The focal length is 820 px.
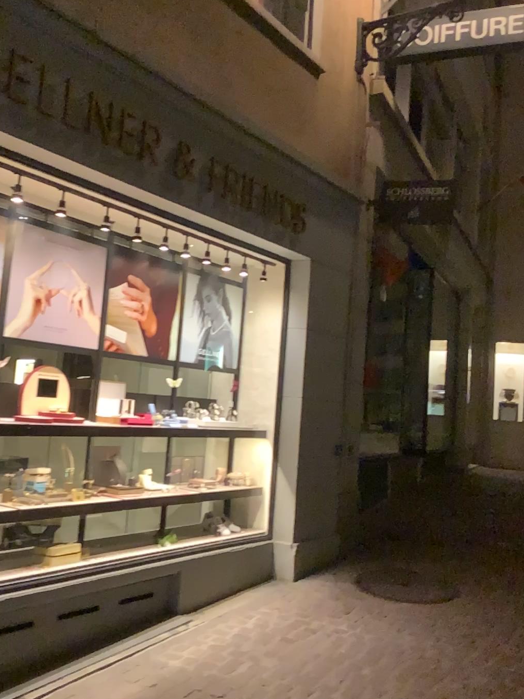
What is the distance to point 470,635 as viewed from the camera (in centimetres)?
476

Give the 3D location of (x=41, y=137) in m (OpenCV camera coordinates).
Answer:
(-0.99, -0.95, 3.59)

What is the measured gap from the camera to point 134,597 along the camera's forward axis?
15.1 ft

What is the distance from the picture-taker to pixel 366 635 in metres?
4.63

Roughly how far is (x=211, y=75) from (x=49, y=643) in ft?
10.7

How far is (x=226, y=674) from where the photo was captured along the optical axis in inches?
158

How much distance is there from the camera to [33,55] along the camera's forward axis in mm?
3516

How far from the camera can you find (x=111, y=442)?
497 centimetres

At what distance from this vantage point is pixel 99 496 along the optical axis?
4610 mm

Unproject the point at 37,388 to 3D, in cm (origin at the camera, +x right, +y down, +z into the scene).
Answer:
(-122, 21, 444)

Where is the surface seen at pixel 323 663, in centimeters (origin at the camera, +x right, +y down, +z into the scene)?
(30, 156, 421)

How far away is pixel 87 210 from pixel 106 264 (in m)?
0.53

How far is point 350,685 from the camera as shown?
3.96m

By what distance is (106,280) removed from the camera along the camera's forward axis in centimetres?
484
